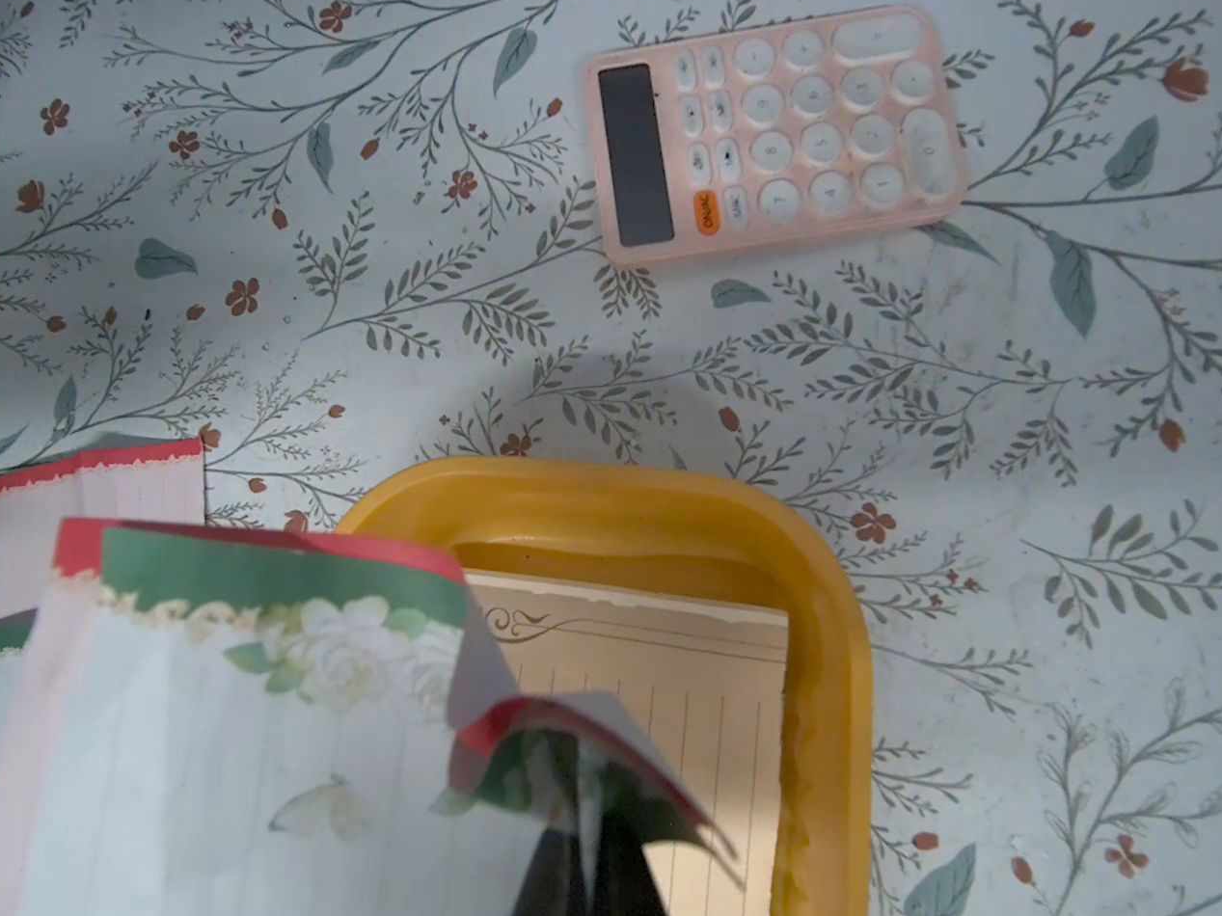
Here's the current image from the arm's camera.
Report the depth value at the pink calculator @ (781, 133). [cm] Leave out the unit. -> 25.7
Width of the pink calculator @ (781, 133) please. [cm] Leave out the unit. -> 8.7
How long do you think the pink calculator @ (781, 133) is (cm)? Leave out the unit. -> 14.1
